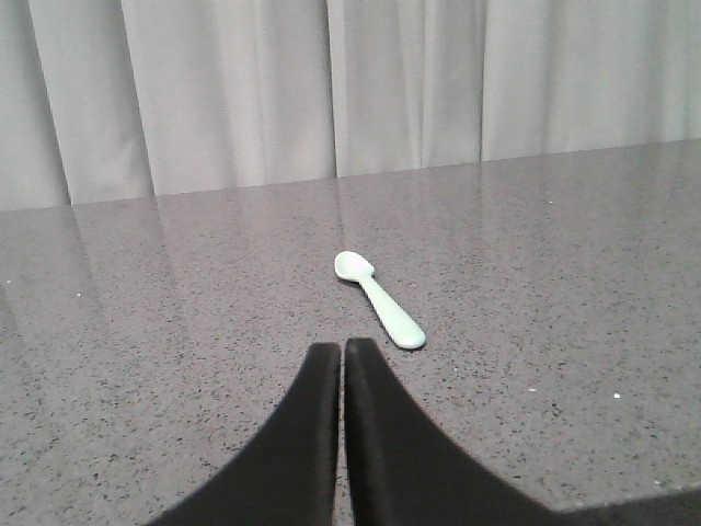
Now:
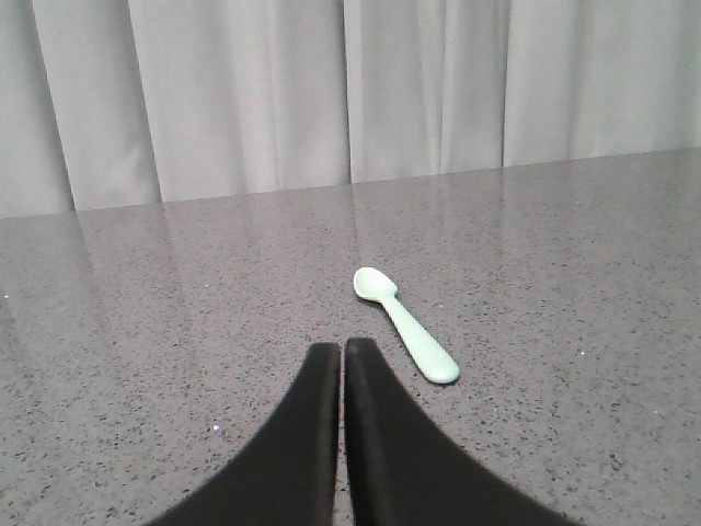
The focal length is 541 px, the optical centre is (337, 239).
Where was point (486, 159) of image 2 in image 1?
[465, 154]
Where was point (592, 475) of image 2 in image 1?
[534, 420]
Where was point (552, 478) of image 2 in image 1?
[500, 423]
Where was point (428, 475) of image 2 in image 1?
on the gripper
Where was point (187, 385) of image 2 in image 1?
[180, 354]
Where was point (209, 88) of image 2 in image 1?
[200, 86]
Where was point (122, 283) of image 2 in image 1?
[118, 268]
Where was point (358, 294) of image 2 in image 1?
[339, 275]
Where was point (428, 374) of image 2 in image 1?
[398, 341]
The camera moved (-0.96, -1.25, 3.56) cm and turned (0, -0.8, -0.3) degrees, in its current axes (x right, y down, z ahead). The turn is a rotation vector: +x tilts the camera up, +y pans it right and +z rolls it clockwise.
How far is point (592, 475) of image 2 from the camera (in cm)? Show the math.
Same point in image 1: (534, 420)
Lens distortion: small
Without the rotation = (534, 420) rotated by (0, 0.8, 0.3) degrees = (542, 422)
Disparity in y = 422 - 475 = -53 px
Pixels from centre = 422 - 239 = 183 px
Depth = (focal length * move down - pixels from centre * move ahead) / disparity = (541 * (-1.25) - 183 * 3.56) / (-53) = (-676.25 - 651.48) / (-53) = -1327.73 / (-53) = 25.1 cm
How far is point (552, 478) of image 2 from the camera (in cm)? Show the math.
Same point in image 1: (500, 423)
Lens distortion: small
Without the rotation = (500, 423) rotated by (0, 0.8, 0.3) degrees = (507, 425)
Disparity in y = 425 - 478 = -53 px
Pixels from centre = 425 - 239 = 186 px
Depth = (focal length * move down - pixels from centre * move ahead) / disparity = (541 * (-1.25) - 186 * 3.56) / (-53) = (-676.25 - 662.16) / (-53) = -1338.41 / (-53) = 25.3 cm
